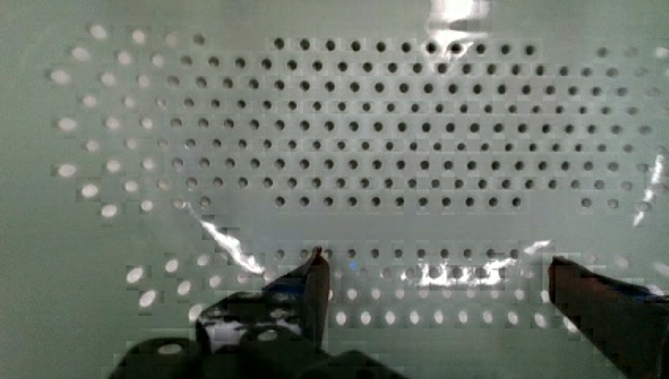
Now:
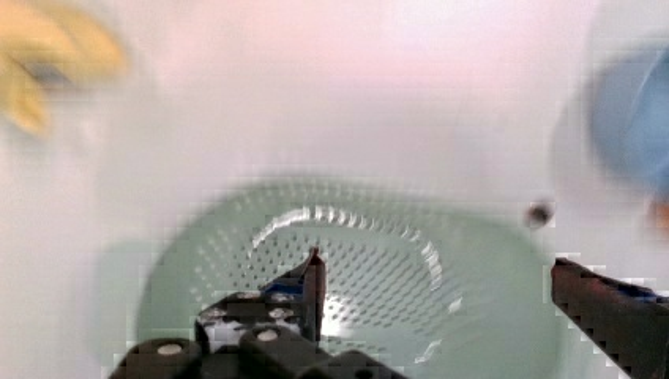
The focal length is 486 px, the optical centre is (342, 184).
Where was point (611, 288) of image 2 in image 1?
on the gripper
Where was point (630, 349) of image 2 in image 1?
on the gripper
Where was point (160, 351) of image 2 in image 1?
on the gripper
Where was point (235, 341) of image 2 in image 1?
on the gripper
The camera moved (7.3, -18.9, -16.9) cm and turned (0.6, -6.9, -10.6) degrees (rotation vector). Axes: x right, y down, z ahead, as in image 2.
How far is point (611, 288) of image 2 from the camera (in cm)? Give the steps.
Match in image 1: it moves with the camera, so can't triangulate
Depth by eye ~ 13.8 cm
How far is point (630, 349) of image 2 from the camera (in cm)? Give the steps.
Match in image 1: it moves with the camera, so can't triangulate
Depth by eye ~ 12.8 cm
